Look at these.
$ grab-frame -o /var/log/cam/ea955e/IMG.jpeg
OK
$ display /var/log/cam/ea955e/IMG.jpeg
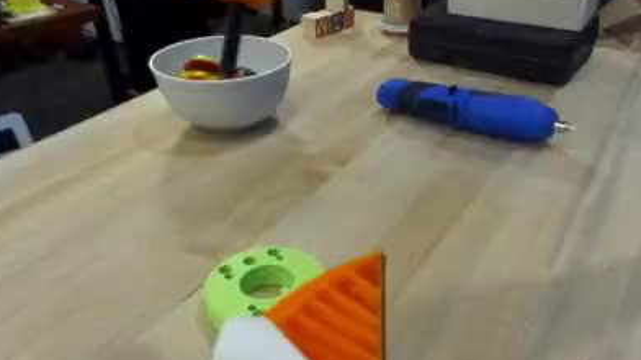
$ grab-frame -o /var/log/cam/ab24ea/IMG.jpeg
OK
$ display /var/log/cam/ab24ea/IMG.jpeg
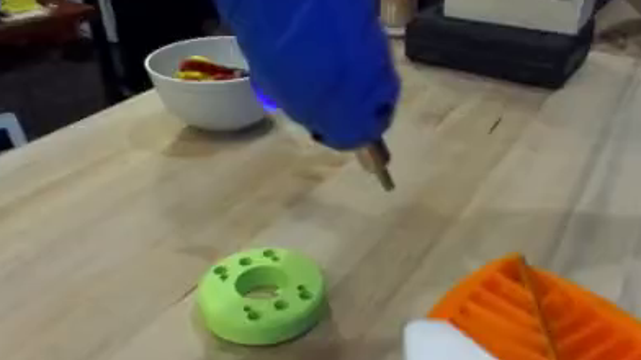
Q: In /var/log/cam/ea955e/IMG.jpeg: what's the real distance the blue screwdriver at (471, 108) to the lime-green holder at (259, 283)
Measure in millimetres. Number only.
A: 329
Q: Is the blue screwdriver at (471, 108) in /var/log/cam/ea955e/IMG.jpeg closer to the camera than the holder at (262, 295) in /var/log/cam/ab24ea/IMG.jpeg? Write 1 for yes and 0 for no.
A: 0
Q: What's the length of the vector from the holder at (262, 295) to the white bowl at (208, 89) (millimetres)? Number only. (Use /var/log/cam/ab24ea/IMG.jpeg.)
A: 260
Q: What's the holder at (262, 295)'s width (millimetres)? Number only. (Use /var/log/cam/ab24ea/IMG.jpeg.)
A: 87
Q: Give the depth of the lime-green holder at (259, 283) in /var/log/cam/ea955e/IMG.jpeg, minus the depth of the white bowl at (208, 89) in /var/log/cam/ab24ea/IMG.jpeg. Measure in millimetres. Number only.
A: -150
